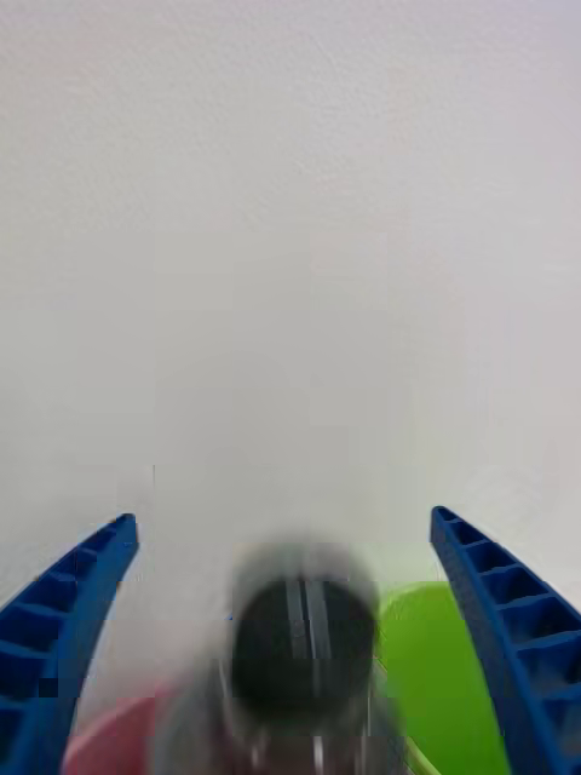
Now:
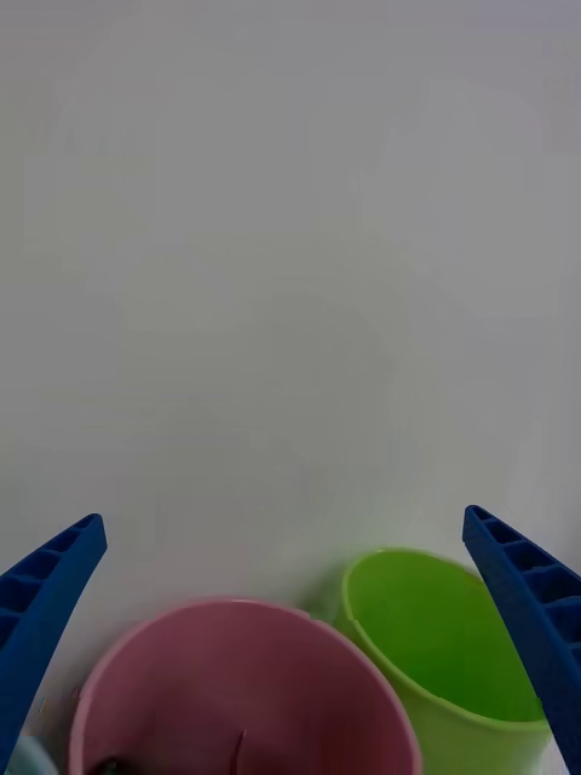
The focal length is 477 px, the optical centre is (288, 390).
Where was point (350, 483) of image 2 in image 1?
[373, 509]
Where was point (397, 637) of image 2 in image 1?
[443, 685]
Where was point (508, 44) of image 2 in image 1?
out of view
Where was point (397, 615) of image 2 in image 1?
[441, 660]
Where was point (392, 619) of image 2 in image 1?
[436, 664]
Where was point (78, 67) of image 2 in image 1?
out of view
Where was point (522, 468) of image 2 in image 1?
out of view
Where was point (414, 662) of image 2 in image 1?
[465, 716]
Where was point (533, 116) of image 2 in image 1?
out of view
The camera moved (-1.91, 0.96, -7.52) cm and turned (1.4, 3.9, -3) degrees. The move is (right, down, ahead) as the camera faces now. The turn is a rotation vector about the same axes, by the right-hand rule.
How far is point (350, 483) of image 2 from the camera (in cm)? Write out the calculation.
In image 1: (373, 509)
Lens distortion: small
With the camera's turn undone = (373, 509) rotated by (-1.4, -3.9, 3) degrees = (334, 524)
Parallax in y = 524 - 483 = 41 px
Pixels from centre = 524 - 390 = 134 px
Depth = (focal length * move down - pixels from centre * move ahead) / parallax = (477 * 0.96 - 134 * (-7.52)) / 41 = (457.92 - (-1007.68)) / 41 = 1465.6 / 41 = 35.7 cm
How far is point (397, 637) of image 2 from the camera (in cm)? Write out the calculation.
In image 1: (443, 685)
Lens distortion: small
With the camera's turn undone = (443, 685) rotated by (-1.4, -3.9, 3) degrees = (394, 703)
Parallax in y = 703 - 637 = 66 px
Pixels from centre = 703 - 390 = 313 px
Depth = (focal length * move down - pixels from centre * move ahead) / parallax = (477 * 0.96 - 313 * (-7.52)) / 66 = (457.92 - (-2353.76)) / 66 = 2811.68 / 66 = 42.6 cm
